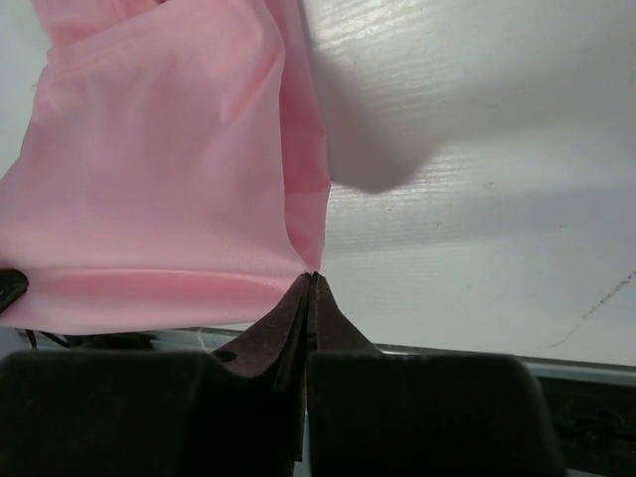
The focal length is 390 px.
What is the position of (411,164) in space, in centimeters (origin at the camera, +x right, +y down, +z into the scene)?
(5.1, -4.3, 23.2)

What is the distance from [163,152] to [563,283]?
9.61 inches

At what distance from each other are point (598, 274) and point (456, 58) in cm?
14.0

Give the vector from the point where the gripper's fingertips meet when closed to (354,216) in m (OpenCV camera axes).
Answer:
(0.024, -0.032, 0.117)

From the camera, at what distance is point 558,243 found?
214 millimetres

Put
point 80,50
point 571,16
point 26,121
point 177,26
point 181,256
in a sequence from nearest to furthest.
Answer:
point 571,16 < point 181,256 < point 177,26 < point 80,50 < point 26,121

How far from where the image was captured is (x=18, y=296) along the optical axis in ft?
0.762

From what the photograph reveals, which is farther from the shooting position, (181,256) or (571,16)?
(181,256)

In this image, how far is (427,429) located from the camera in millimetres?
30

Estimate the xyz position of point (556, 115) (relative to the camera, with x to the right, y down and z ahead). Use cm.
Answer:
(11.2, -5.9, 18.8)

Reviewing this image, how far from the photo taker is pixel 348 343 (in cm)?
8.3

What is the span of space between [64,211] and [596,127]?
28.6 centimetres

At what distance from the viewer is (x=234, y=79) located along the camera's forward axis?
22.1 cm

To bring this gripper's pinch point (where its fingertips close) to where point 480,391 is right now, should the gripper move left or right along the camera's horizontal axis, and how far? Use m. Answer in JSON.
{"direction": "right", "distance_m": 0.018}

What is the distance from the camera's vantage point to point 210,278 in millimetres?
213

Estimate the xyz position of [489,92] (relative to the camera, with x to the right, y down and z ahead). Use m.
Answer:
(0.083, -0.073, 0.197)

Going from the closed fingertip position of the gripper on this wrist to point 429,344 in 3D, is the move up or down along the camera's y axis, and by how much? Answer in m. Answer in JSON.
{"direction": "down", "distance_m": 0.060}

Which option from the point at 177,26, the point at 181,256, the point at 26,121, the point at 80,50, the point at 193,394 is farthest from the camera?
the point at 26,121

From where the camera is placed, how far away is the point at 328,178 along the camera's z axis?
9.79 inches

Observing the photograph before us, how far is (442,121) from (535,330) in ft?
0.466

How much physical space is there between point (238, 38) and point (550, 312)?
0.797 ft

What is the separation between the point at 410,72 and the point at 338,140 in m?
0.060

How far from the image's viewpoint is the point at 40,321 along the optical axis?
0.753ft

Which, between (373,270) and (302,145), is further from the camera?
(373,270)

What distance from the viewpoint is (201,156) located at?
0.222 m

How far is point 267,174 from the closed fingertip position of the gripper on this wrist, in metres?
0.089

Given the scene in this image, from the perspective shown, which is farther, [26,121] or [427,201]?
[26,121]
